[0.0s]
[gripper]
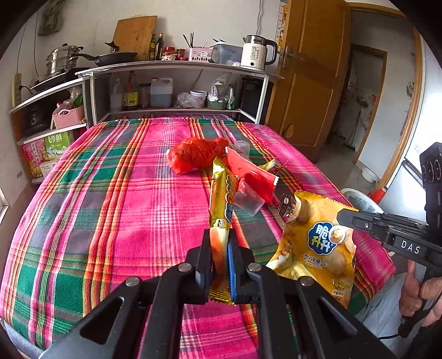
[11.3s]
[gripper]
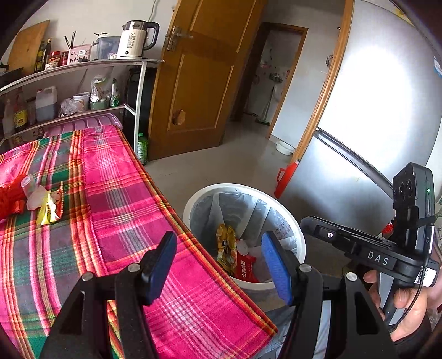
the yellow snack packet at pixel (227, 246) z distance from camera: 36.9 centimetres
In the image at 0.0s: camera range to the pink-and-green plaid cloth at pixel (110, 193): 20.4 centimetres
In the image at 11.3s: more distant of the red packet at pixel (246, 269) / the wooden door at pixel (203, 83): The wooden door
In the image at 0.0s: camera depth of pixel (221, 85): 100.2 centimetres
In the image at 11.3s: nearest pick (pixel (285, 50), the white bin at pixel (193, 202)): The white bin at pixel (193, 202)
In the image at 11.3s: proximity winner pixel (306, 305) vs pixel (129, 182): Pixel (306, 305)
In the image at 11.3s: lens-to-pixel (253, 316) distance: 13.7 centimetres
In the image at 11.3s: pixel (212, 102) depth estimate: 127.5 centimetres
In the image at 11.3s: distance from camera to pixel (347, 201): 52.0 centimetres
